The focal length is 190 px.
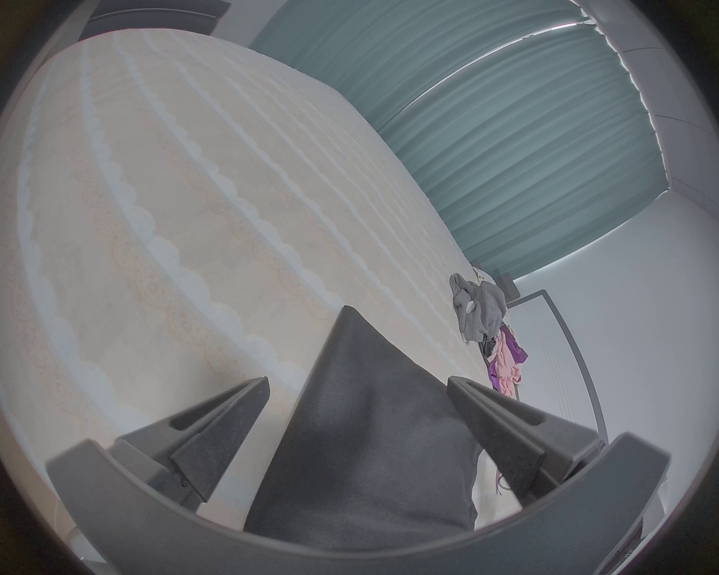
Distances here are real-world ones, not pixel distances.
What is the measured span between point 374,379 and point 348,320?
56mm

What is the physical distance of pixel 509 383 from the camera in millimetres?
521

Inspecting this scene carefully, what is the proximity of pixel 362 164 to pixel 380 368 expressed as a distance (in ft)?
1.441

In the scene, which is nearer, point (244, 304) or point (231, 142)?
point (244, 304)

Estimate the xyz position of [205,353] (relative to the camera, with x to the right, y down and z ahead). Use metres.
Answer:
(-0.085, 0.036, 0.087)

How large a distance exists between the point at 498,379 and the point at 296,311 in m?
0.697

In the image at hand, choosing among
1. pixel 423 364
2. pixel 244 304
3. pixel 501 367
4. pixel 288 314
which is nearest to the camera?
pixel 244 304

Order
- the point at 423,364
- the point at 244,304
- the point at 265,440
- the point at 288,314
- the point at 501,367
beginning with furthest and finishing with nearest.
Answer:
the point at 501,367 → the point at 423,364 → the point at 288,314 → the point at 244,304 → the point at 265,440

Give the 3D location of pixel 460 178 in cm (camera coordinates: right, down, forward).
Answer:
(75.4, -80.8, 122.2)

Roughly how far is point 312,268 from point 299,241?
2.8cm

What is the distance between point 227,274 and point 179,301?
1.42 inches

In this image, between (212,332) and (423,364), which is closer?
(212,332)

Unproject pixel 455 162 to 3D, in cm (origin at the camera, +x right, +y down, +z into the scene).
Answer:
(70.3, -91.0, 116.7)

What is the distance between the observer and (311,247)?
0.181 m

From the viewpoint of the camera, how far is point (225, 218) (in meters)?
0.126

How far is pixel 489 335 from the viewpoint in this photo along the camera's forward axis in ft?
1.640

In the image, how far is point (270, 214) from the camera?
16.0 centimetres

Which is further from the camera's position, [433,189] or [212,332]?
[433,189]

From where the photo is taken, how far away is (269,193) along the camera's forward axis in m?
0.168

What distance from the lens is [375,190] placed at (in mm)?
389

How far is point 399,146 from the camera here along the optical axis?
1.232 meters

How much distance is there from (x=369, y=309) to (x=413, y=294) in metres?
0.125

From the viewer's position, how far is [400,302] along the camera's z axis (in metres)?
0.264
